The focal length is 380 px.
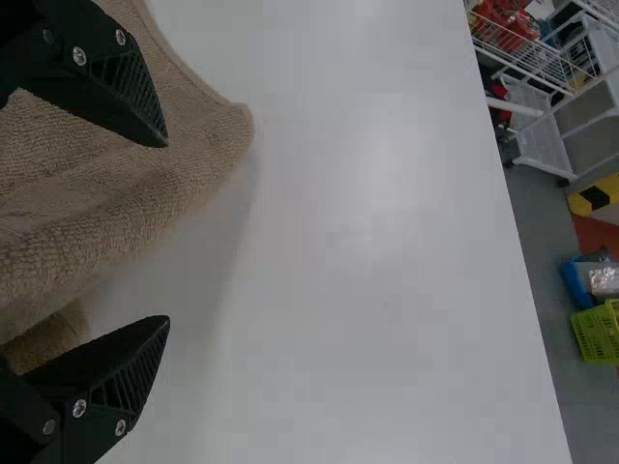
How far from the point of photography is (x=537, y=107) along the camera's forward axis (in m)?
1.977

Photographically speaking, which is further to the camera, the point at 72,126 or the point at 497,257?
the point at 497,257

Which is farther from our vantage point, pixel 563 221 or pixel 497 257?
pixel 563 221

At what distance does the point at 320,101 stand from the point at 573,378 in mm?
1705

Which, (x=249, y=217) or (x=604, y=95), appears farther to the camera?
(x=604, y=95)

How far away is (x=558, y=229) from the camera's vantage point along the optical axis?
182.7cm

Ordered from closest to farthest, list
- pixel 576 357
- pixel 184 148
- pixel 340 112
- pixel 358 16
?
pixel 184 148, pixel 340 112, pixel 358 16, pixel 576 357

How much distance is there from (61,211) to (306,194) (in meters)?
0.157

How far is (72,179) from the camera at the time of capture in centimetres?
19.9

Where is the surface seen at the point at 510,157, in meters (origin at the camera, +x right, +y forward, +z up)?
(0.965, 1.863, 0.359)

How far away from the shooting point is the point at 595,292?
1.631m

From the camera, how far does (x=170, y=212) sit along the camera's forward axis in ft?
0.667

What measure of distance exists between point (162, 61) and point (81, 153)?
102 mm

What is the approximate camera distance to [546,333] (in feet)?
5.019

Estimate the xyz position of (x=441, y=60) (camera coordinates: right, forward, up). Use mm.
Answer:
(147, 436, 196)

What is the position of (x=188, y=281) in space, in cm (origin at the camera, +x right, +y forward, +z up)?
(-7.4, 22.4, -3.1)

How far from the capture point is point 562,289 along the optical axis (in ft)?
5.495

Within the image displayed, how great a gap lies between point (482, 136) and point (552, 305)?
1.515m

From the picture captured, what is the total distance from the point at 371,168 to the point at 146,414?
0.240 metres

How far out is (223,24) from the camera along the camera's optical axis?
315 mm

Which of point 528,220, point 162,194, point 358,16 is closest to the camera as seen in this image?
point 162,194

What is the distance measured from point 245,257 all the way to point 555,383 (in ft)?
5.426

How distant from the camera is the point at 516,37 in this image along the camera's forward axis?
4.517 feet
